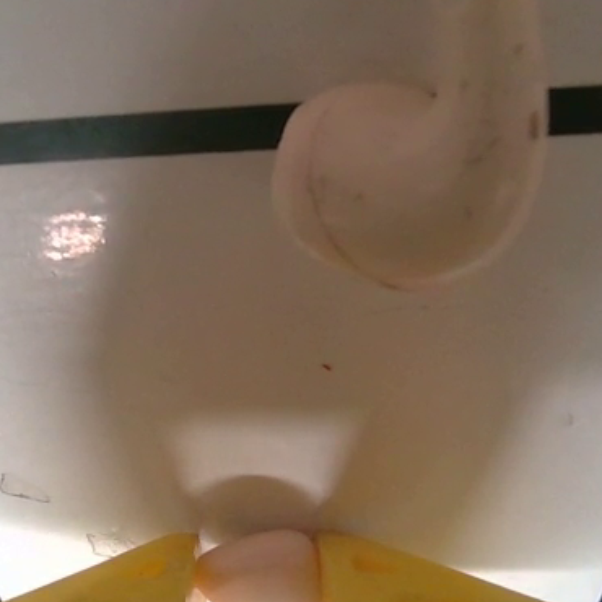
Input: Facing the camera, which way do I nudge the floor tiles near [49, 342] so it gets nearer the pinched earbud near [261, 571], my right or left?
A. left
B. right
Output: A. left
Input: Is the pinched earbud near [261, 571]'s center x pixel coordinate less than the floor tiles near [49, 342]'s?
A. yes
B. no
Output: B. no
Input: Scanning this photo from top to bottom, which do you reach first, the floor tiles near [49, 342] or the pinched earbud near [261, 571]?
A. the floor tiles
B. the pinched earbud
Output: A. the floor tiles
